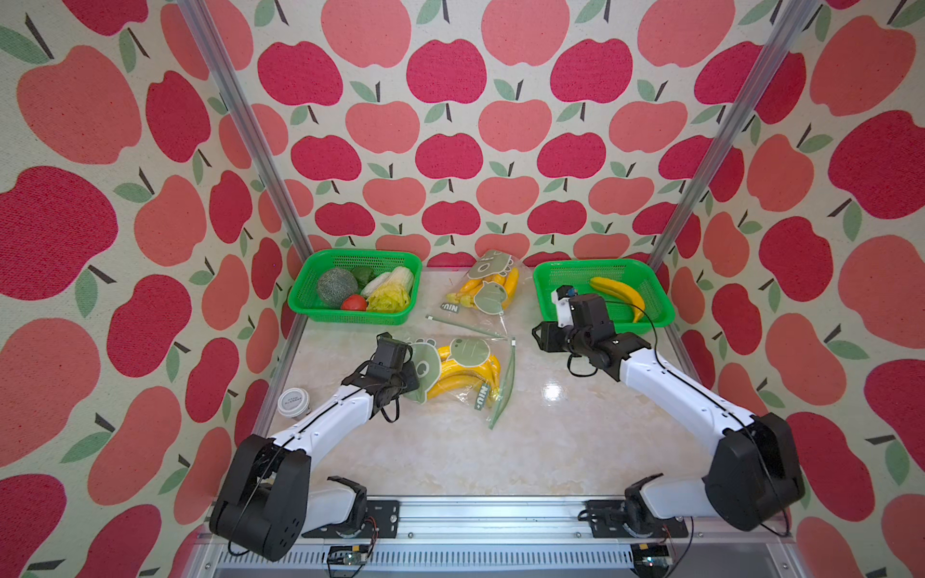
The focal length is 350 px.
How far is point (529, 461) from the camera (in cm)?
83.6
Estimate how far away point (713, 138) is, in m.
0.92
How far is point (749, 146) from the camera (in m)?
0.84
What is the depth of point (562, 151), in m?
0.96
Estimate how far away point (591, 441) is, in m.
0.87
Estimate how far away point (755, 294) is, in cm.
81.2
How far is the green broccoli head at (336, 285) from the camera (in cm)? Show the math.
True size ≈ 11.4 cm
Endpoints: (323, 299), (350, 271)
Apparent size = √((350 - 323)² + (299 - 271)²) = 39 px
Distance = focal length · true size / apparent size = 350 · 11.4 / 39 = 102.3 cm
